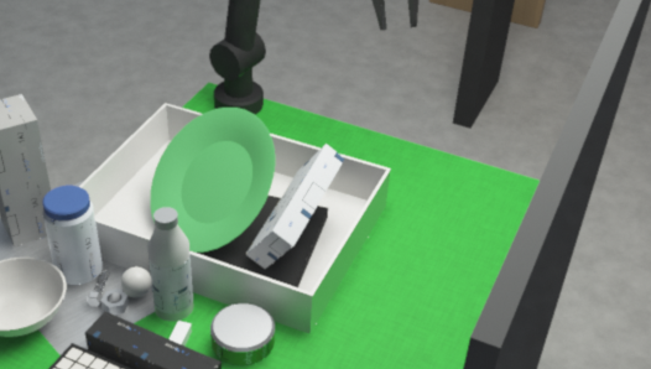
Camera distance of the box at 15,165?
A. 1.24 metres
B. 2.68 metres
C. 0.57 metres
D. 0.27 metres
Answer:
A
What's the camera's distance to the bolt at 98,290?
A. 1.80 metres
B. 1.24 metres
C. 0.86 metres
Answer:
B
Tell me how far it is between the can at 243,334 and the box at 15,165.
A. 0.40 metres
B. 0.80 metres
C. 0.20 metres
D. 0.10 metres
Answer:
A
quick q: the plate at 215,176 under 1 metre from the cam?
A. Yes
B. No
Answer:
B
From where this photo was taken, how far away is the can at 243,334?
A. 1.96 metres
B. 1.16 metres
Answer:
B
